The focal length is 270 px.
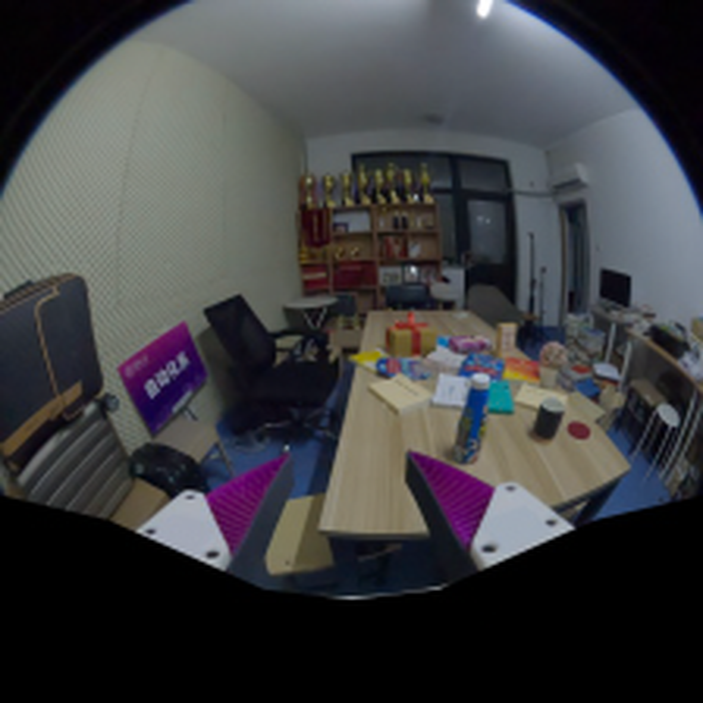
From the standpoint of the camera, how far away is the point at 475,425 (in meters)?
0.543

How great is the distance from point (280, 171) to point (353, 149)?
126.2 cm

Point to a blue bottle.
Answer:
(475, 415)

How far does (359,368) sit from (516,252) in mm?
3662

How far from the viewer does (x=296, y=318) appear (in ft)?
10.593

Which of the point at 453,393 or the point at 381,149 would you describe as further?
the point at 381,149

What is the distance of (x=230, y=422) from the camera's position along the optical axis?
1.930m

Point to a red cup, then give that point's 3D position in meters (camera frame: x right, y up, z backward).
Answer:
(579, 434), at (0.650, -0.244, -0.549)

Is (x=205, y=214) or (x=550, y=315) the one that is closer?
(x=205, y=214)

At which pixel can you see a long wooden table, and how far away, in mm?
[387,462], 604 mm

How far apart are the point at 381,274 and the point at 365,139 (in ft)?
6.848

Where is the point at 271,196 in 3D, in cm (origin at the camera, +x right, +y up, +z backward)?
(-87.8, 165.2, -251.9)

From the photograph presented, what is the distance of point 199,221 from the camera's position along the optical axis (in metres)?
1.496

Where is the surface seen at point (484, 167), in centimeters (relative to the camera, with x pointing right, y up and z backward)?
(197.1, 272.6, -305.0)

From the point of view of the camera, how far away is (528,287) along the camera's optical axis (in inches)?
140.38

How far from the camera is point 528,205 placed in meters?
3.103

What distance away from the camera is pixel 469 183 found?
125.69 inches

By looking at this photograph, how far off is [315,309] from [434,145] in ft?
9.697

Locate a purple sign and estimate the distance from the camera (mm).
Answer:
[164,381], 1251 mm

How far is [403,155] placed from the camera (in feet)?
10.349

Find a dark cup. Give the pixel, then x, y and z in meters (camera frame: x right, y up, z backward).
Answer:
[547, 422], at (0.510, -0.189, -0.565)

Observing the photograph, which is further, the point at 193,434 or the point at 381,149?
the point at 381,149
